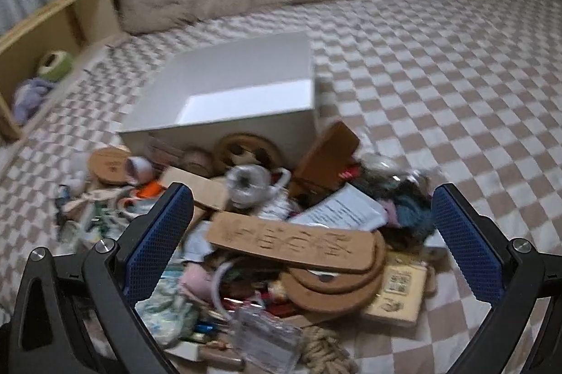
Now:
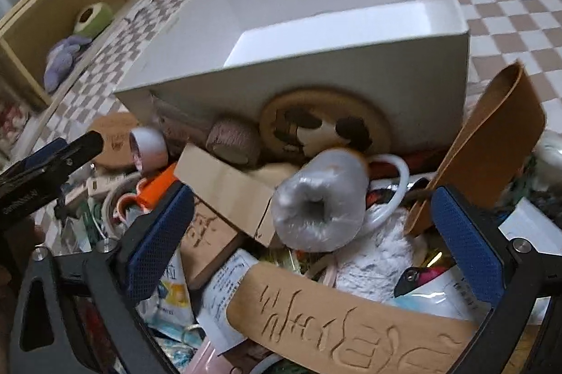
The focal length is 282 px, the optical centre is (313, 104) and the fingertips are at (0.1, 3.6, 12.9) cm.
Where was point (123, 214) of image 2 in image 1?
[127, 209]
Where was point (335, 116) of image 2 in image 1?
[252, 148]
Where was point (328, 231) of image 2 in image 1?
[250, 192]
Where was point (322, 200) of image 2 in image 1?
[247, 178]
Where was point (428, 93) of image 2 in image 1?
[296, 137]
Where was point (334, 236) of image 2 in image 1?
[252, 194]
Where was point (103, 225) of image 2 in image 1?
[112, 217]
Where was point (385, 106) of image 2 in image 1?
[277, 144]
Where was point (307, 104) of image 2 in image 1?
[239, 142]
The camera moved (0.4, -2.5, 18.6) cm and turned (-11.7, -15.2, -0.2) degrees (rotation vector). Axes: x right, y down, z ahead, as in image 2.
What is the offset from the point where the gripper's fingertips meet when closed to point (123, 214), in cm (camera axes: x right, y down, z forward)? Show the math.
In image 1: (127, 209)
Lens distortion: too large to triangulate
Depth by eye ≈ 20.0 cm
Right of the camera ≈ -17.4 cm
Down from the camera ≈ 10.2 cm
Offset = (right, down, depth) - fingertips = (-17.4, 10.2, 20.0) - (0.1, 3.6, 12.9) = (-17.5, 6.6, 7.1) cm
Between the fingers? no
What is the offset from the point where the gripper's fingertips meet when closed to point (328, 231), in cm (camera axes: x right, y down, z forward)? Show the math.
In image 1: (250, 192)
Lens distortion: small
With the camera's turn undone = (250, 192) rotated by (11.7, 15.2, 0.2) degrees = (327, 130)
Disparity in y = 130 - 231 = -101 px
Pixels from centre = 130 - 104 = 26 px
Depth = (focal length · move down - pixels from centre · move ahead) / disparity = (282 · (-2.5) - 26 · 18.6) / (-101) = (-705 - 483.6) / (-101) = -1188.6 / (-101) = 11.8 cm
Right of the camera ≈ 0.7 cm
Down from the camera ≈ 5.8 cm
Offset = (right, down, depth) - fingertips = (0.7, 5.8, 11.8) - (0.1, 3.6, 12.9) = (0.6, 2.2, -1.1) cm
Between the fingers? maybe
